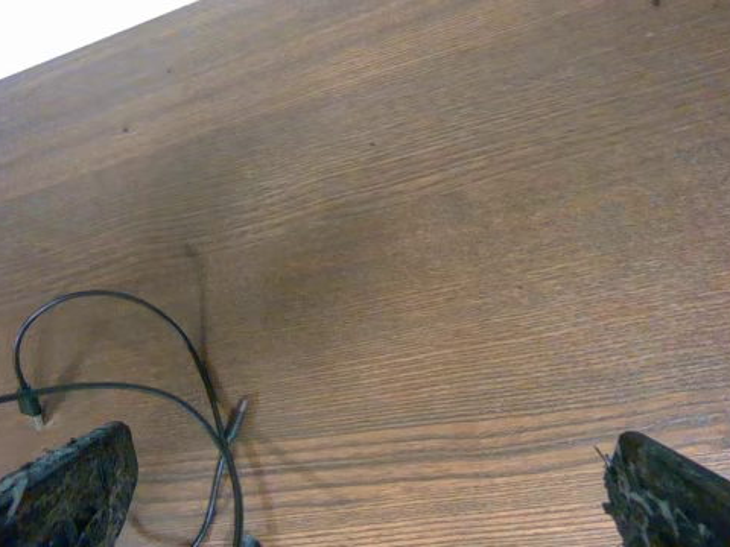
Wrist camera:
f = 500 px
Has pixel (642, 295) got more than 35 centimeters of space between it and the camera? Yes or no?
no

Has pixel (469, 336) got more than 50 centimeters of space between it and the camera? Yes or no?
no

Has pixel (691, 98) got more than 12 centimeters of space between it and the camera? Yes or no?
yes

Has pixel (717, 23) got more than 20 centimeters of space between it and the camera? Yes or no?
yes

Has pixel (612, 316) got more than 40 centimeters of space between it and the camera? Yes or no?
no

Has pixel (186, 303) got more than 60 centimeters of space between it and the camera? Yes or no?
no

